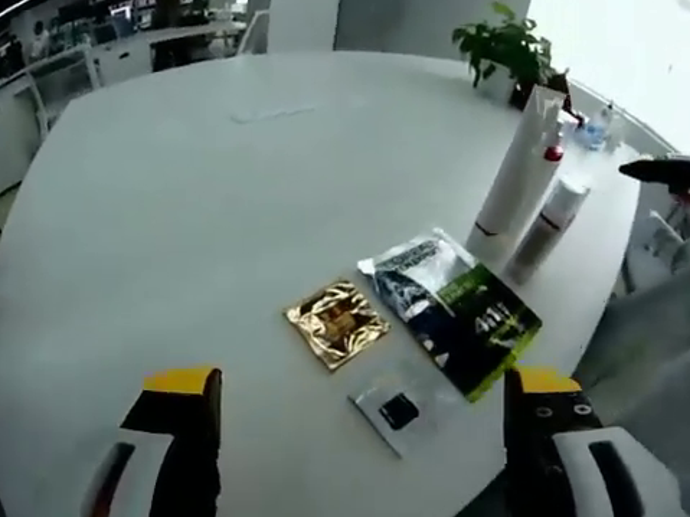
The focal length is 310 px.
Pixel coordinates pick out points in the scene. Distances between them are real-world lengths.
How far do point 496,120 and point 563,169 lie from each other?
0.236 metres

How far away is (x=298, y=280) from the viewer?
0.870 feet

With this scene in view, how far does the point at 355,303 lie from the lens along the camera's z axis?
0.255 metres

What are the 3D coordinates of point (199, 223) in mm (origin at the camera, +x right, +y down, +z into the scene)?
(-154, -34, 295)

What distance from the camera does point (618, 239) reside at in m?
0.381

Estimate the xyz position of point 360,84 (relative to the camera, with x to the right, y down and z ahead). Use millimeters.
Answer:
(38, -450, 698)

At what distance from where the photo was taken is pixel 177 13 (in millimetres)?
2100

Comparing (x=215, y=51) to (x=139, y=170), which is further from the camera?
(x=215, y=51)

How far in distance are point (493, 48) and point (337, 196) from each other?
857 mm

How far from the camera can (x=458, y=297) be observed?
0.870ft

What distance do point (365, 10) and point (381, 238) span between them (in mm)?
3532

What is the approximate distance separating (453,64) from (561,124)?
4.553ft

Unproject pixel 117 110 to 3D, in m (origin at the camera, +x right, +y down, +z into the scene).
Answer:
(-0.538, -0.327, 0.498)

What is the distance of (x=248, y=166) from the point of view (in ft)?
1.233

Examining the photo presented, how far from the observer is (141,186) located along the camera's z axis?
32.5cm

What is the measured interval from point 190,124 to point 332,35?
9.152ft

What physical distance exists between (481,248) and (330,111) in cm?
39.5

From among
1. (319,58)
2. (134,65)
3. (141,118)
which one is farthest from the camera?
(134,65)

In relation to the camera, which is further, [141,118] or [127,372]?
[141,118]

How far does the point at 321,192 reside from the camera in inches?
13.94

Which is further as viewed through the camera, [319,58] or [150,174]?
[319,58]

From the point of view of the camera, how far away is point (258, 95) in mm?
569

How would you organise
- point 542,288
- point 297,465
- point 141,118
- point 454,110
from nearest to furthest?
point 297,465
point 542,288
point 141,118
point 454,110
